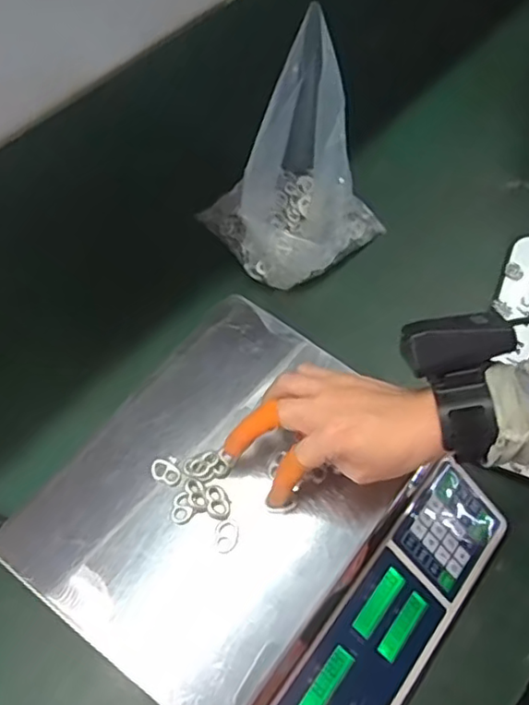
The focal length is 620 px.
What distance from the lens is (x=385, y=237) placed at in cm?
75.3

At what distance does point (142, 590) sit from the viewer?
0.426 meters

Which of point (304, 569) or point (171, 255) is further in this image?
point (171, 255)

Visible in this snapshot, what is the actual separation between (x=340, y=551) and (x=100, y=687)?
0.236 metres

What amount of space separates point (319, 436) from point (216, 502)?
0.350ft

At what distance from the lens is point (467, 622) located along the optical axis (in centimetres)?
50.9

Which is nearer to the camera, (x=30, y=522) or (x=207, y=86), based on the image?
(x=30, y=522)

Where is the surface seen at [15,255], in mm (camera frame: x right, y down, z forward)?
(-366, -141, 934)

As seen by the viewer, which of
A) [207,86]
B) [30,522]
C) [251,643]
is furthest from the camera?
[207,86]

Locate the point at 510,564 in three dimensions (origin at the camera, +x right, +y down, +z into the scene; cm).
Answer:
(22.2, 19.1, 53.9)

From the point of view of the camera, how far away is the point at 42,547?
0.445 meters

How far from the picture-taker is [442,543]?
50.2 centimetres

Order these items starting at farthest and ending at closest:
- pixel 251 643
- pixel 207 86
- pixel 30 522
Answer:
pixel 207 86 > pixel 30 522 > pixel 251 643

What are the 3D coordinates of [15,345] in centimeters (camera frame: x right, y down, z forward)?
(-36.4, -0.9, 91.8)

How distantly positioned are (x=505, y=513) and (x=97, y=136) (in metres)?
0.779

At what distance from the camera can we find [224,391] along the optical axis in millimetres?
518

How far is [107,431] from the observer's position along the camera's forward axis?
496 mm

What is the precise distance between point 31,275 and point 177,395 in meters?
0.540

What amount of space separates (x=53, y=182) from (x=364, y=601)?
765 millimetres

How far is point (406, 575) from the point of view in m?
0.483

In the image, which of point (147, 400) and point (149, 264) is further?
point (149, 264)

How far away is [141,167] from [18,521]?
2.239ft

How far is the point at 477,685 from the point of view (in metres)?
0.492
